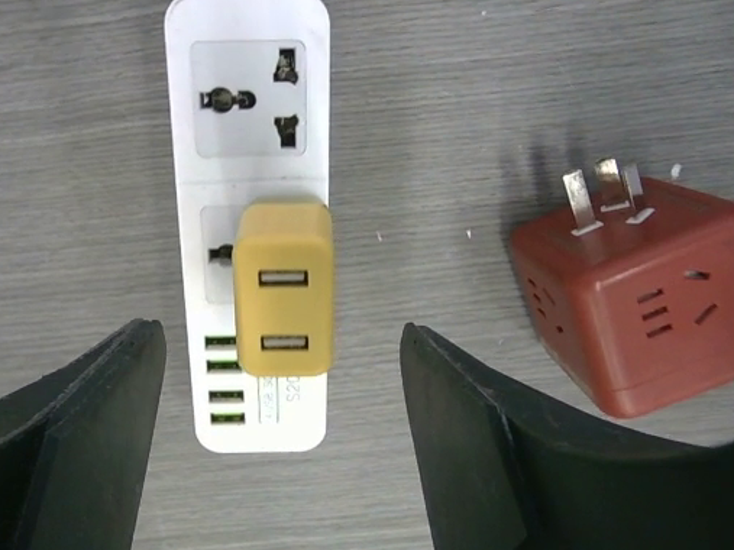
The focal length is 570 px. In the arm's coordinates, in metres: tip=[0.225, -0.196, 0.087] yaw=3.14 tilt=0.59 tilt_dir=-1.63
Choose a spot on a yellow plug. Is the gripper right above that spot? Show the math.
Yellow plug: pixel (284, 246)
Spot straight below the gripper: (281, 334)
Gap right in the picture ≈ 0.001 m
Gap up in the picture ≈ 0.024 m
Picture right, in the arm's axes = (cos(yaw), sin(yaw)) = (cos(3.14), sin(3.14)) = (-1.000, 0.002)
Picture up, in the arm's axes = (-sin(yaw), cos(yaw)) = (-0.002, -1.000)
Move = gap right · picture right + gap up · picture up = 0.001 · (-1.000, 0.002) + 0.024 · (-0.002, -1.000) = (-0.001, -0.024) m
Goal = tip + move = (0.225, -0.196) + (-0.001, -0.024) = (0.224, -0.220) m
Length of the move = √((-0.001)² + (-0.024)²) = 0.024 m
Lined up (within 0.02 m)? 0.024 ≥ 0.02, so no
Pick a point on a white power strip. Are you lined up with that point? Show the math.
White power strip: pixel (252, 130)
Spot straight below the gripper: (281, 334)
Gap right in the picture ≈ -0.007 m
Gap up in the picture ≈ 0.049 m
Picture right, in the arm's axes = (cos(yaw), sin(yaw)) = (cos(3.14), sin(3.14)) = (-1.000, 0.002)
Picture up, in the arm's axes = (-sin(yaw), cos(yaw)) = (-0.002, -1.000)
Move = gap right · picture right + gap up · picture up = -0.007 · (-1.000, 0.002) + 0.049 · (-0.002, -1.000) = (0.007, -0.049) m
Goal = tip + move = (0.225, -0.196) + (0.007, -0.049) = (0.232, -0.245) m
Length of the move = √(0.007² + (-0.049)²) = 0.049 m
Lined up (within 0.02 m)? 0.049 ≥ 0.02, so no
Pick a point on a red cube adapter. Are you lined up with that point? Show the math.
Red cube adapter: pixel (637, 290)
Spot straight below the gripper: (281, 334)
Gap right in the picture ≈ 0.106 m
Gap up in the picture ≈ 0.005 m
Picture right, in the arm's axes = (cos(yaw), sin(yaw)) = (cos(3.14), sin(3.14)) = (-1.000, 0.002)
Picture up, in the arm's axes = (-sin(yaw), cos(yaw)) = (-0.002, -1.000)
Move = gap right · picture right + gap up · picture up = 0.106 · (-1.000, 0.002) + 0.005 · (-0.002, -1.000) = (-0.106, -0.005) m
Goal = tip + move = (0.225, -0.196) + (-0.106, -0.005) = (0.119, -0.201) m
Length of the move = √((-0.106)² + (-0.005)²) = 0.106 m
Lined up (within 0.02 m)? 0.106 ≥ 0.02, so no
